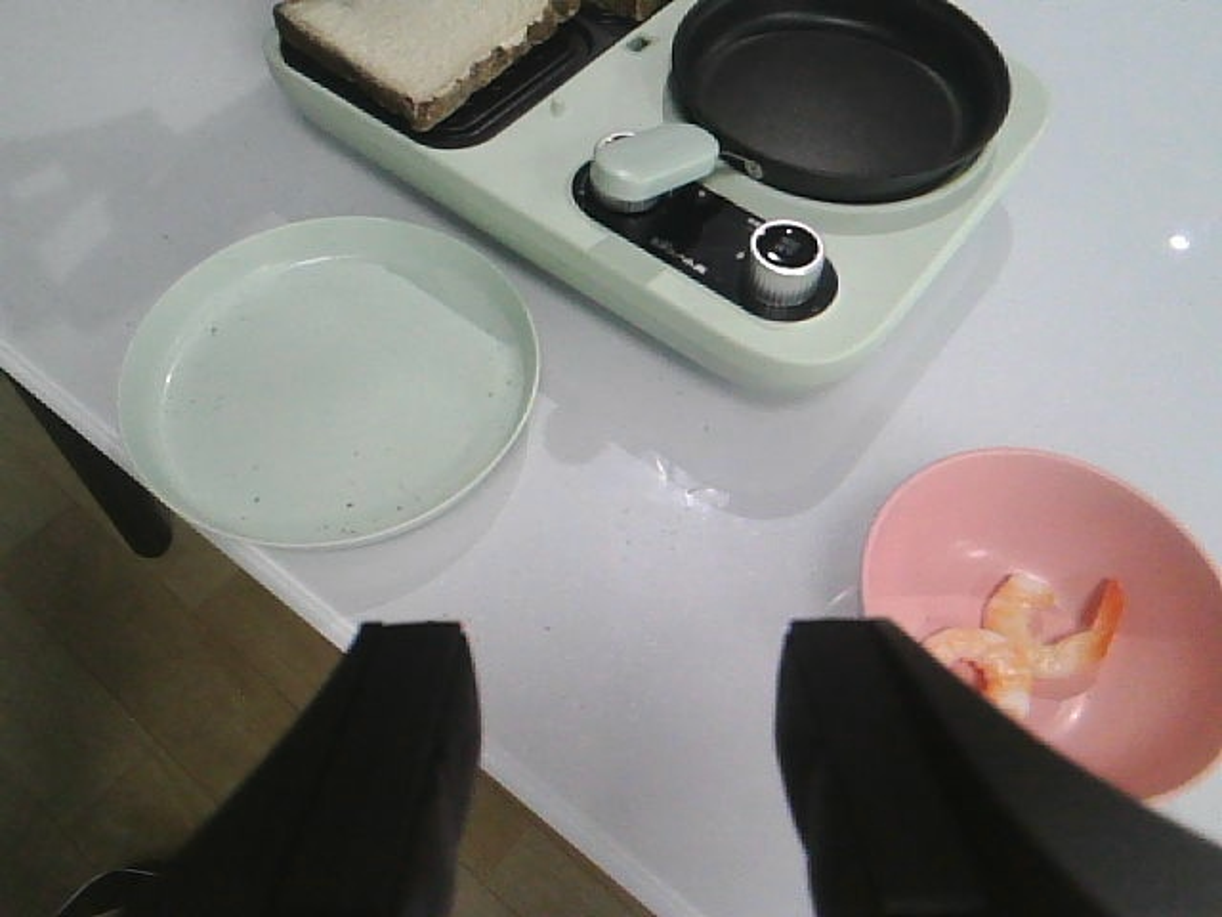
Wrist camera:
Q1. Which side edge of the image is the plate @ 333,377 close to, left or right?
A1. left

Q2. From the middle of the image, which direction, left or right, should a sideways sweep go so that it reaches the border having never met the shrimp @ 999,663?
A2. left

